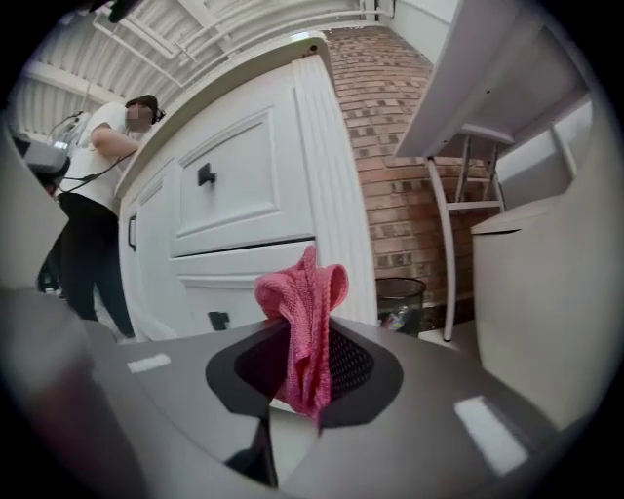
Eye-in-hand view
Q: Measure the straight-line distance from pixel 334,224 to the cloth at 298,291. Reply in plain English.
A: The distance separating pixel 334,224 and the cloth at 298,291 is roughly 80 mm.
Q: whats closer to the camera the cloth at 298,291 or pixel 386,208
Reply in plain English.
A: Looking at the cloth at 298,291 and pixel 386,208, the camera sits closer to the cloth at 298,291.
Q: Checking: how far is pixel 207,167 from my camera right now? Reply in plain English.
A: Along the camera's viewing axis, pixel 207,167 is 175 mm out.
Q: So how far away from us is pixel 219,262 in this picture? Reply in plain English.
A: Judging by eye, pixel 219,262 is 186 mm from the camera.
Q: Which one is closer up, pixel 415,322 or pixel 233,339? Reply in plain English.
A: Of pixel 415,322 and pixel 233,339, the lower depth value goes to pixel 233,339.
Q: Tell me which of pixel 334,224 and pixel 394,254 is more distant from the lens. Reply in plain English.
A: Checking pixel 334,224 against pixel 394,254, the farther from the camera turns out to be pixel 394,254.
